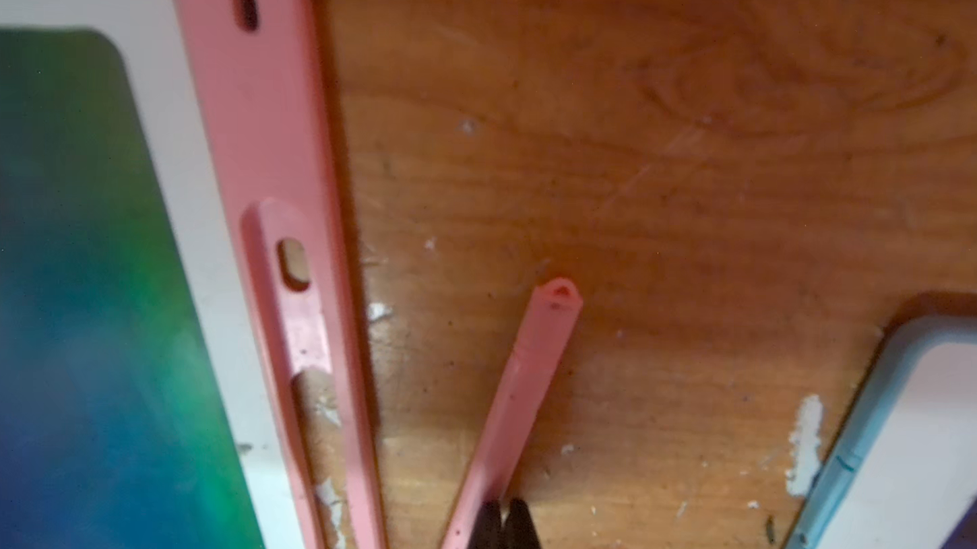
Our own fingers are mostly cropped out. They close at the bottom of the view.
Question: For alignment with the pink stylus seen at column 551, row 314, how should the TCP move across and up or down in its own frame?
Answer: 0.3 inches right and 1.8 inches up

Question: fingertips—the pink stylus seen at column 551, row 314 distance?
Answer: 1.9 inches

